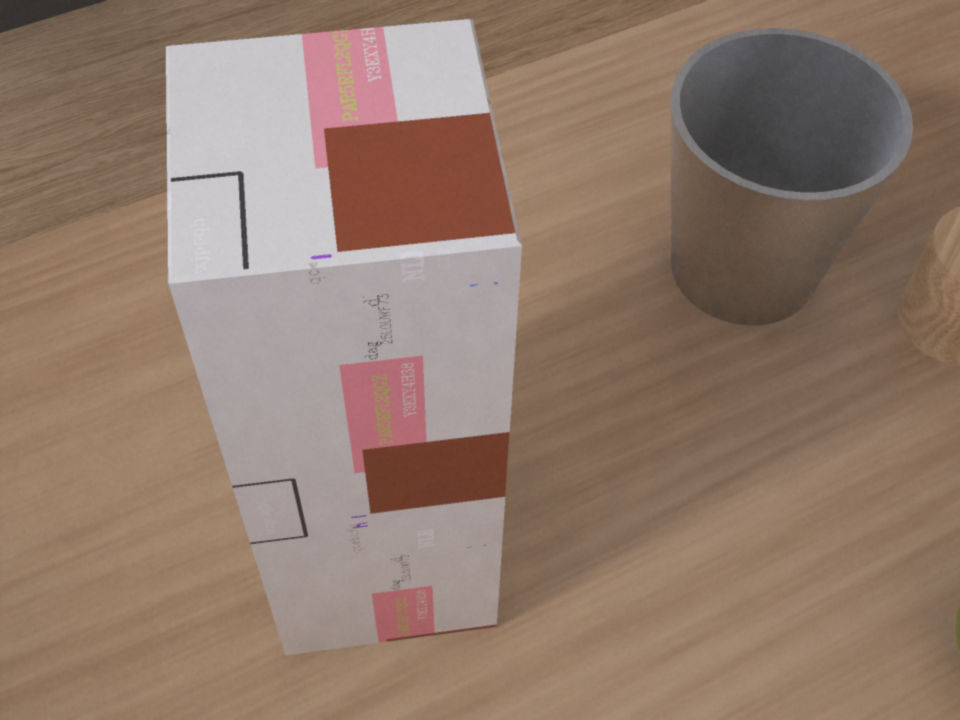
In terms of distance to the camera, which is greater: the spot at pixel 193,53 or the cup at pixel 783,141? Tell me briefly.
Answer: The cup at pixel 783,141 is more distant.
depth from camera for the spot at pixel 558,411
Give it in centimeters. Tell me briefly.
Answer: Depth: 43.8 centimetres.
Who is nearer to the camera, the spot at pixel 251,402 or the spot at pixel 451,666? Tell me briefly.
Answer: Should be the spot at pixel 251,402.
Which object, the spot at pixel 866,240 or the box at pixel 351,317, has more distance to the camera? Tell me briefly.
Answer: The spot at pixel 866,240.
